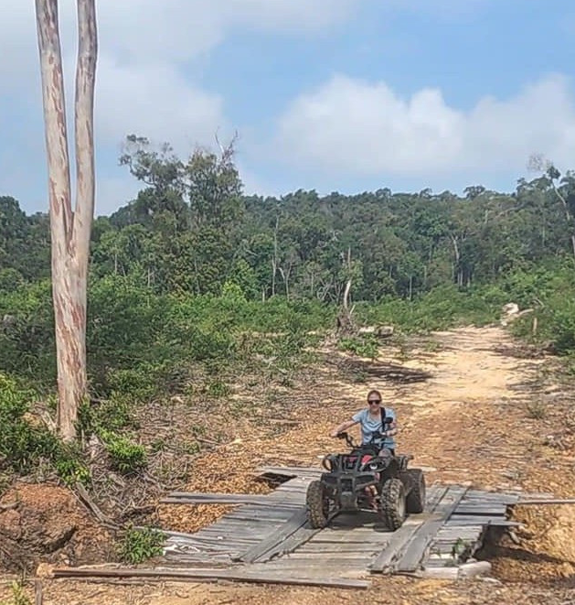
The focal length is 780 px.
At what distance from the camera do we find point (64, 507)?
721cm

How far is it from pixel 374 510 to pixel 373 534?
338mm

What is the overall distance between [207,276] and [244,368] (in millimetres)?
23652

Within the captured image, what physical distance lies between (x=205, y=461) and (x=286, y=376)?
19.7ft

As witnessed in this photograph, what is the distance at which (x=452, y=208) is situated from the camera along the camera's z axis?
72537 millimetres

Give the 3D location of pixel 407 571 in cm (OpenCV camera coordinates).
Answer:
(83, 186, 538)

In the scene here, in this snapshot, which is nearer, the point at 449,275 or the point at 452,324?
the point at 452,324

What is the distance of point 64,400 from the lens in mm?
8848

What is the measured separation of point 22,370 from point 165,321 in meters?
4.64

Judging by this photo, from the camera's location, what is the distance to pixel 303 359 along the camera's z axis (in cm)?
1758

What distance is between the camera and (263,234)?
50.0 meters

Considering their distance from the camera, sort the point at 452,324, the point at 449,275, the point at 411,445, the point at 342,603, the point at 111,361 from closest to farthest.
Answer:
the point at 342,603 → the point at 411,445 → the point at 111,361 → the point at 452,324 → the point at 449,275

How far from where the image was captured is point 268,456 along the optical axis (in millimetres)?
9745

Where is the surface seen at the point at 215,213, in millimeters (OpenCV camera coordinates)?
(-3831, -4694, 41561)

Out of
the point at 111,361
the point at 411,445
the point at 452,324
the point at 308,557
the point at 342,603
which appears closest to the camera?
the point at 342,603

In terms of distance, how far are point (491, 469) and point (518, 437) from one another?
6.09 ft

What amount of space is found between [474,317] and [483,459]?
88.6 ft

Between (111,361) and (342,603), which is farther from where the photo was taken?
(111,361)

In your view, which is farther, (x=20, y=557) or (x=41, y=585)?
(x=20, y=557)

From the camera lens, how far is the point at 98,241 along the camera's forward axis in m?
44.7

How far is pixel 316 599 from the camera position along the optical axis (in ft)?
16.3

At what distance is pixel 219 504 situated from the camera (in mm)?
7747

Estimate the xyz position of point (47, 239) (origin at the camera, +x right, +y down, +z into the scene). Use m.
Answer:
(-15.12, -3.98, 49.29)
